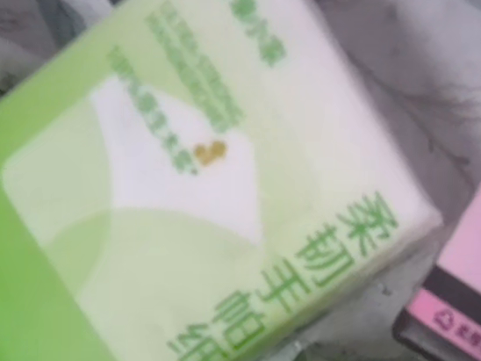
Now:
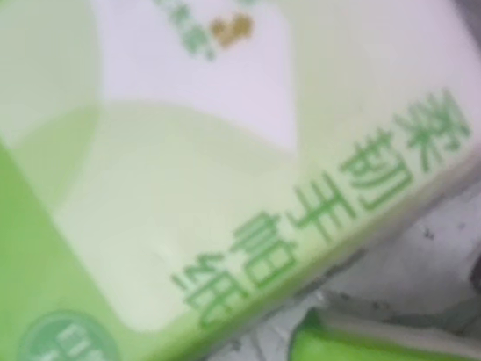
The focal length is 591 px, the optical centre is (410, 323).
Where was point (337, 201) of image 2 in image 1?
[295, 280]
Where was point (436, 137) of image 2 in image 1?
[371, 229]
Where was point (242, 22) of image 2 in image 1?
[218, 146]
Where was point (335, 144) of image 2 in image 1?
[292, 237]
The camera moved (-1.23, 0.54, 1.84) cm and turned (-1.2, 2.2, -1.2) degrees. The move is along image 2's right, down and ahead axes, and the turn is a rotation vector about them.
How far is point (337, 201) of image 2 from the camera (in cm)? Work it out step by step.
Match in image 1: (295, 280)
Lens distortion: small, but non-square pixels can throw off triangulation
Depth ≈ 7.1 cm
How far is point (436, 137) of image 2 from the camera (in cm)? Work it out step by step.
Match in image 1: (371, 229)
Lens distortion: small, but non-square pixels can throw off triangulation
Depth ≈ 7.1 cm
